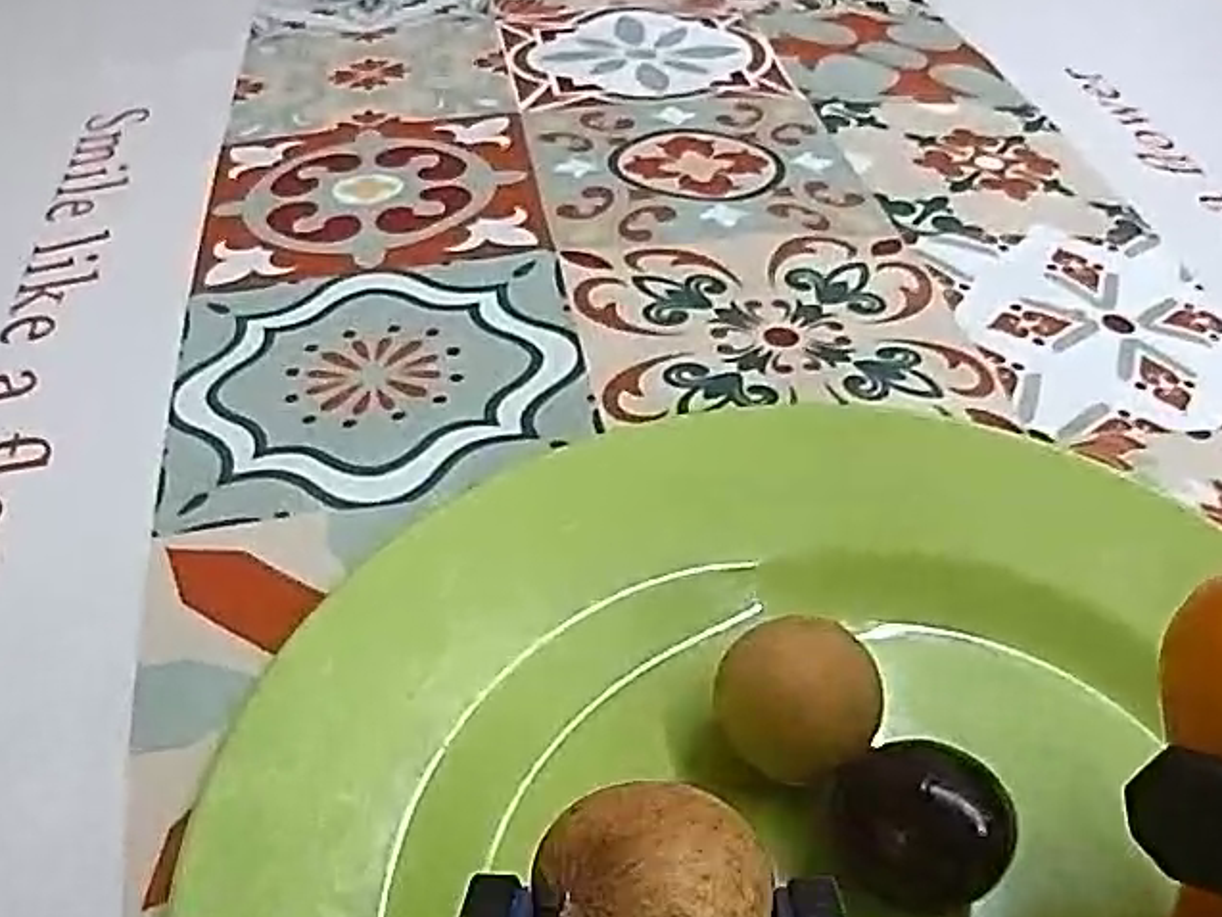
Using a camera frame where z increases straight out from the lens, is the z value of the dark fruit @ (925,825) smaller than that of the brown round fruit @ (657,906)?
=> No
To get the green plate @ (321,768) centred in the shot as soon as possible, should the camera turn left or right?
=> Left
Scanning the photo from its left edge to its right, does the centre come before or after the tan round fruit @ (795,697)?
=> Before
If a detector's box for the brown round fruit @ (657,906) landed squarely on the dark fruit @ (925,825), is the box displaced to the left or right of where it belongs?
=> Right
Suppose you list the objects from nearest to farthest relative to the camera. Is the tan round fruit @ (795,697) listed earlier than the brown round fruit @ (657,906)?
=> No
